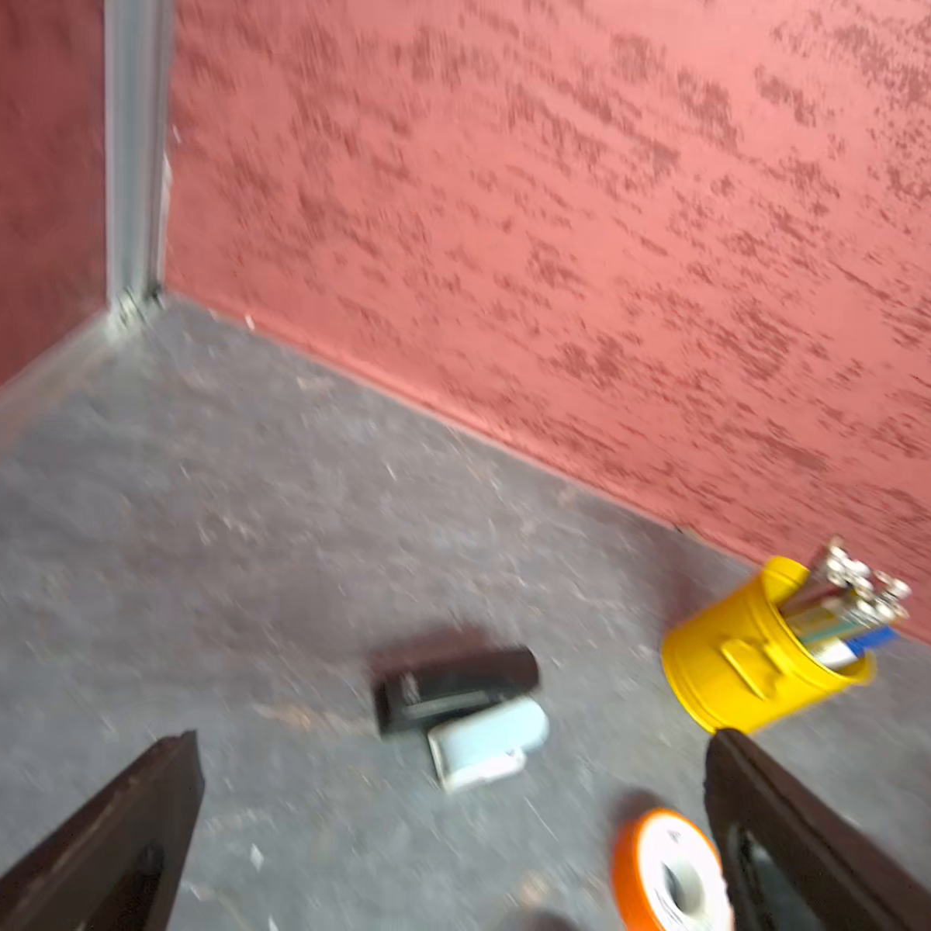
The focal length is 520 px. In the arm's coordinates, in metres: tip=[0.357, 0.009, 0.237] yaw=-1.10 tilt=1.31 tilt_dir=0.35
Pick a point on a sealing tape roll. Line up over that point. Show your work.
Sealing tape roll: pixel (668, 867)
Where the gripper would land: below the image
Gap right in the image ≈ 0.250 m
Gap up in the image ≈ 0.041 m
Image right, in the arm's axes = (cos(yaw), sin(yaw)) = (cos(-1.10), sin(-1.10)) = (0.454, -0.891)
Image up, in the arm's axes = (-sin(yaw), cos(yaw)) = (0.891, 0.454)
Move = gap right * image right + gap up * image up = 0.250 * (0.454, -0.891) + 0.041 * (0.891, 0.454) = (0.150, -0.204) m
Goal = tip + move = (0.357, 0.009) + (0.150, -0.204) = (0.507, -0.195) m
Distance to move = sqrt(0.150^2 + (-0.204)^2) = 0.253 m
Already lined up (within 0.02 m)? 0.253 >= 0.02, so no
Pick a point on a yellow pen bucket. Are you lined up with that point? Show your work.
Yellow pen bucket: pixel (741, 670)
Where the gripper would land: below the image
Gap right in the image ≈ 0.306 m
Gap up in the image ≈ 0.147 m
Image right, in the arm's axes = (cos(yaw), sin(yaw)) = (cos(-1.10), sin(-1.10)) = (0.454, -0.891)
Image up, in the arm's axes = (-sin(yaw), cos(yaw)) = (0.891, 0.454)
Move = gap right * image right + gap up * image up = 0.306 * (0.454, -0.891) + 0.147 * (0.891, 0.454) = (0.270, -0.206) m
Goal = tip + move = (0.357, 0.009) + (0.270, -0.206) = (0.627, -0.197) m
Distance to move = sqrt(0.270^2 + (-0.206)^2) = 0.340 m
Lined up (within 0.02 m)? 0.340 >= 0.02, so no
